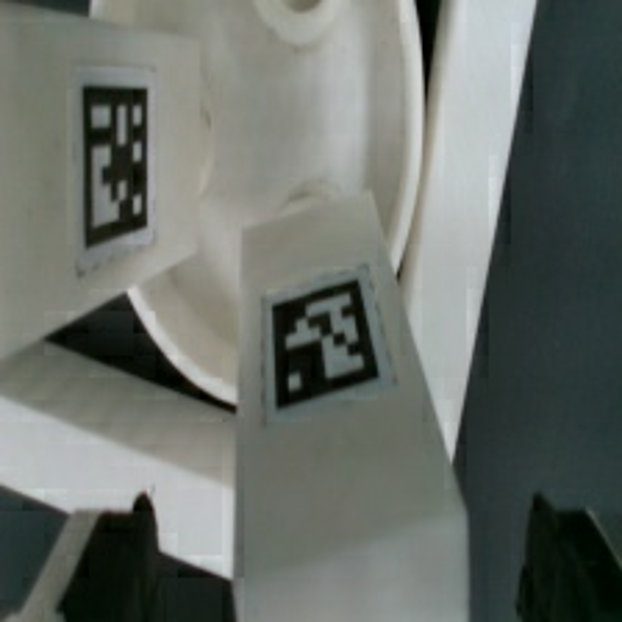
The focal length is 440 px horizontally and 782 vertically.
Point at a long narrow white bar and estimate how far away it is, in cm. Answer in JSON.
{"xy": [481, 48], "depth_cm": 12.4}
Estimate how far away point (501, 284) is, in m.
0.163
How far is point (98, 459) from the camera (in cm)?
15.8
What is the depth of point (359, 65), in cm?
15.0
